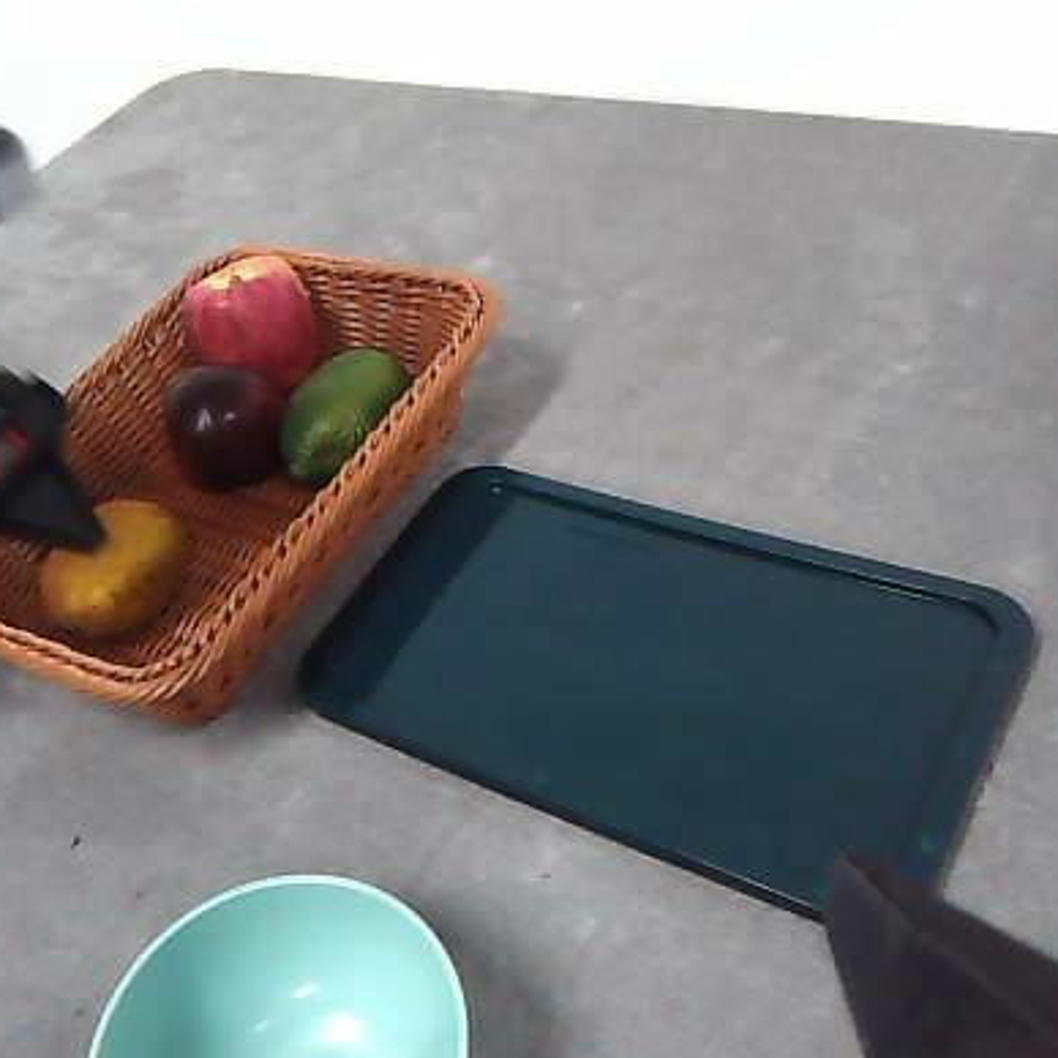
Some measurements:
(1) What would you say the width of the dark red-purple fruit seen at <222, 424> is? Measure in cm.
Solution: 5.4 cm
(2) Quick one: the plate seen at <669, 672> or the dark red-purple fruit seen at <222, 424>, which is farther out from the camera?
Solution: the dark red-purple fruit
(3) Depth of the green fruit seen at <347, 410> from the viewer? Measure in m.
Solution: 0.584 m
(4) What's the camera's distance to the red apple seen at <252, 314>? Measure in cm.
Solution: 63.3 cm
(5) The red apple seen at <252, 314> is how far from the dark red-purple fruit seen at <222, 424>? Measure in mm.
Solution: 73 mm
